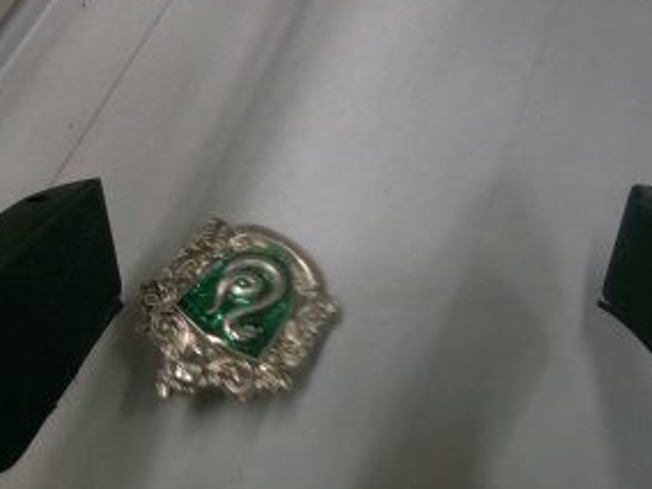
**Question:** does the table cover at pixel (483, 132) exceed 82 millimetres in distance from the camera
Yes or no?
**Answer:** Yes.

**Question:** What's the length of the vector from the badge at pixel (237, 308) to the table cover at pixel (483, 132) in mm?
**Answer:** 70

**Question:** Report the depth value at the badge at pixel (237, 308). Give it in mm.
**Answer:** 97

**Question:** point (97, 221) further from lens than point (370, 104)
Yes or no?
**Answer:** No.

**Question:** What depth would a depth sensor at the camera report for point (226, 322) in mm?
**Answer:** 96

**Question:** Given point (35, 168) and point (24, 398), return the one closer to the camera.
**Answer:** point (24, 398)

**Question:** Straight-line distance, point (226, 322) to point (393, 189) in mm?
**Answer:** 47

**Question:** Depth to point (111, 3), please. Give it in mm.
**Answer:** 123

